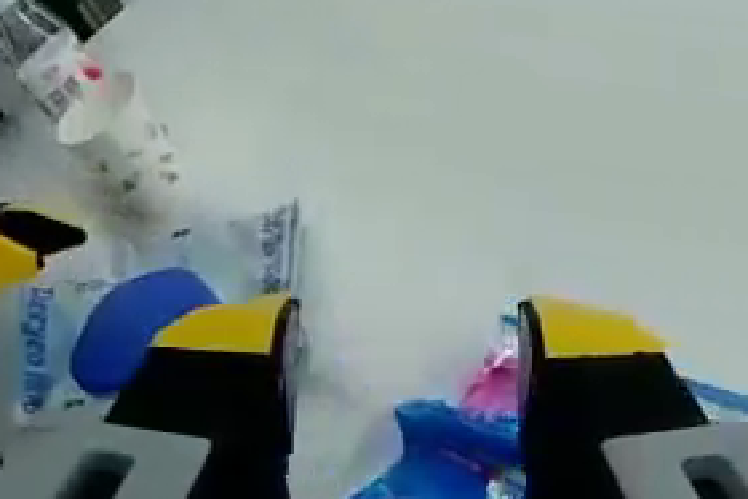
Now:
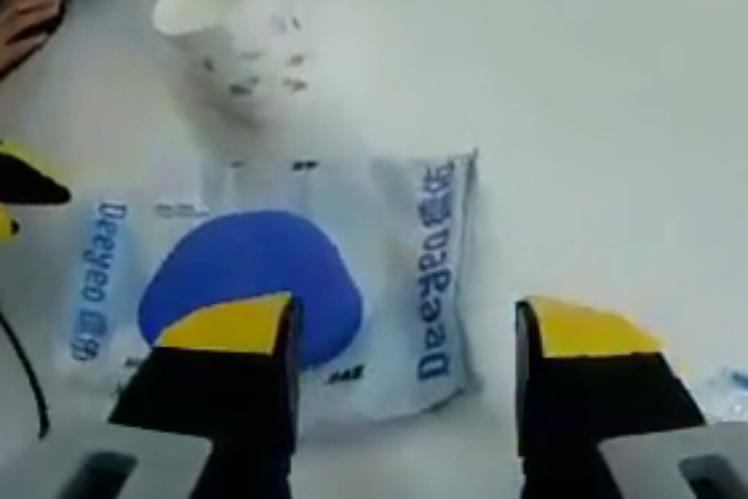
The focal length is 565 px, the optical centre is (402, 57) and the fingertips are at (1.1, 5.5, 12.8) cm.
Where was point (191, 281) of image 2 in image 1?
[110, 337]
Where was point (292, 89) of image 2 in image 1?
[167, 180]
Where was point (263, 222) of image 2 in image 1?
[158, 280]
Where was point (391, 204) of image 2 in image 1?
[244, 250]
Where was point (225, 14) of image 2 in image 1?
[111, 122]
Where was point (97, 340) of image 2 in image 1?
[40, 394]
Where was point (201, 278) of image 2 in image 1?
[118, 333]
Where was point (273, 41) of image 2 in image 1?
[149, 143]
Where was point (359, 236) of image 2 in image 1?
[226, 277]
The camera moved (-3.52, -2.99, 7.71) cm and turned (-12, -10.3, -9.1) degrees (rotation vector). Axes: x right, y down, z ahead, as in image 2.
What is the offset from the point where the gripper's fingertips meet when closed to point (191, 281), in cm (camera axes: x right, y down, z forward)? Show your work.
Same point in image 1: (110, 337)
Lens distortion: too large to triangulate
Depth ~ 22.5 cm
Right of the camera ~ -9.4 cm
Down from the camera ~ 10.0 cm
From the fingertips = (right, down, depth) - fingertips = (-9.4, 10.0, 22.5) - (1.1, 5.5, 12.8) = (-10.5, 4.5, 9.7) cm
Between the fingers? no
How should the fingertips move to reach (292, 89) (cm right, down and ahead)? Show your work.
Same point in image 1: (167, 180)
Lens distortion: too large to triangulate
Depth ~ 27.9 cm
Right of the camera = (x - centre x) * depth / focal length = (292 - 402) * 27.9 / 565 = -5.4 cm
Down from the camera = (y - centre y) * depth / focal length = (89 - 57) * 27.9 / 565 = 1.6 cm
From the fingertips = (right, down, depth) - fingertips = (-5.4, 1.6, 27.9) - (1.1, 5.5, 12.8) = (-6.5, -3.9, 15.1) cm
Between the fingers? no
